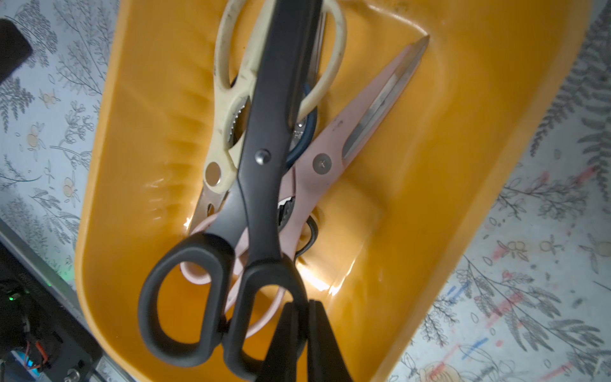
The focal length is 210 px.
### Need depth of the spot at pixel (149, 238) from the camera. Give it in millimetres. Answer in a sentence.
The depth is 147 millimeters.

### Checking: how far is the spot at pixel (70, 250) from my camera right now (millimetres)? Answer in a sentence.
It's roughly 212 millimeters from the lens.

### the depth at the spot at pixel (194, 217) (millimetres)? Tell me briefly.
Somewhere near 163 millimeters.

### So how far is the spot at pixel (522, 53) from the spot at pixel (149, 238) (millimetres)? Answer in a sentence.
My estimate is 211 millimeters.

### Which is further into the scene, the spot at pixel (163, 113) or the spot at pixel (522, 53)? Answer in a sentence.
I think the spot at pixel (163, 113).

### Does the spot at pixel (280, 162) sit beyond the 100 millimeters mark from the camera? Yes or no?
no

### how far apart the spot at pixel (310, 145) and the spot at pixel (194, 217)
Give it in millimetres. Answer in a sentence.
My estimate is 103 millimeters.

